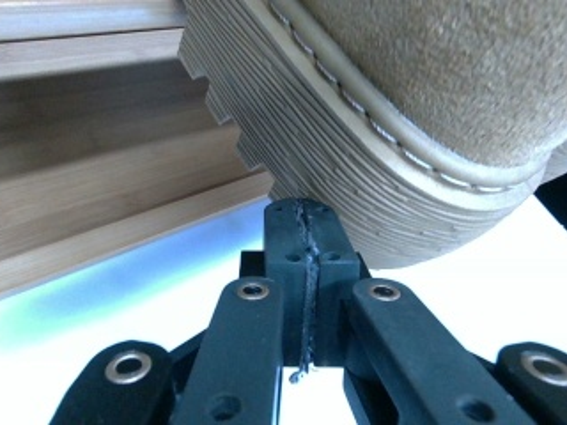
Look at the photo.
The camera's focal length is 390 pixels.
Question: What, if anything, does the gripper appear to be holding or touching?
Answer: The edge of a shoe's sole

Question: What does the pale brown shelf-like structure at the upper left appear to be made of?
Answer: Wood

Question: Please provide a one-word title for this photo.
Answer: Footwear

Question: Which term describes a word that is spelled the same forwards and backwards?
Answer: A palindrome

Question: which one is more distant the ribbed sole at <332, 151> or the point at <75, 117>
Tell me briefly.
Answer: The point at <75, 117> is the farther one.

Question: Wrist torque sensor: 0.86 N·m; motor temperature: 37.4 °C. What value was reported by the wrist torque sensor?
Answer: 0.86 N·m

